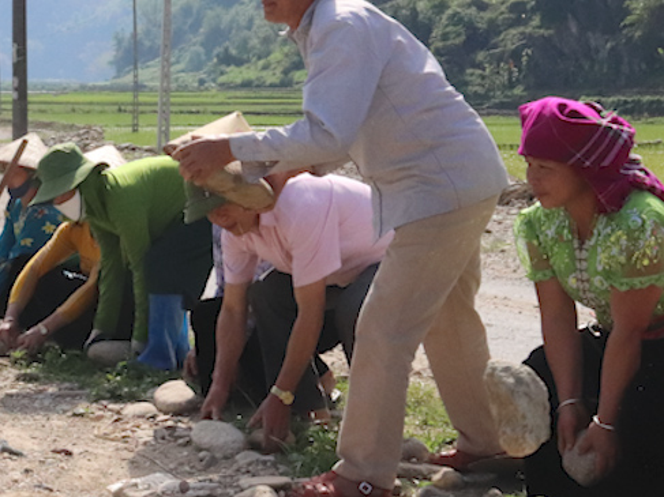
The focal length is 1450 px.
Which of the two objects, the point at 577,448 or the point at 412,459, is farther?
the point at 412,459

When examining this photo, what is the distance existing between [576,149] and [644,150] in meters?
27.9

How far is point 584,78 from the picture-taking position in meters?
66.7

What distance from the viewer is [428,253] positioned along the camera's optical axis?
15.4ft

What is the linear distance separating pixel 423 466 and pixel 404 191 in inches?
50.2

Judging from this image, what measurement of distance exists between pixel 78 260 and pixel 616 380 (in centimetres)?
425

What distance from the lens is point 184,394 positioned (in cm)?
657

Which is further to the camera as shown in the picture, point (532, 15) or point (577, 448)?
point (532, 15)

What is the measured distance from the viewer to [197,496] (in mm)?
5294

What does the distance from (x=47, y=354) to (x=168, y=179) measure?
131 centimetres

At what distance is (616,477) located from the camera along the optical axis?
179 inches

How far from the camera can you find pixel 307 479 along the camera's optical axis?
5.16 metres

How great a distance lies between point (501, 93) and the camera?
6420 cm

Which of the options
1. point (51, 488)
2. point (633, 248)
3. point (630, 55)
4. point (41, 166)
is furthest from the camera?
point (630, 55)

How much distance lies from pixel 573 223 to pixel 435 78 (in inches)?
27.1

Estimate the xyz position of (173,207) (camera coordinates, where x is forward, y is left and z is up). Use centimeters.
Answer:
(700, 77, 20)

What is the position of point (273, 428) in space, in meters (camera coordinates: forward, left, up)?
(5.74, 0.23, -0.71)

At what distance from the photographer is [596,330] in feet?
15.9

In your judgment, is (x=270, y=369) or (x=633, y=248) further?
(x=270, y=369)

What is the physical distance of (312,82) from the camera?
456 cm

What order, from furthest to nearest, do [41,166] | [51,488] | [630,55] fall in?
[630,55]
[41,166]
[51,488]

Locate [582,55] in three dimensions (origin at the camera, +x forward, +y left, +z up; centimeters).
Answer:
(6846, -1157, 900)

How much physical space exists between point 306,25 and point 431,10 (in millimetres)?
73499
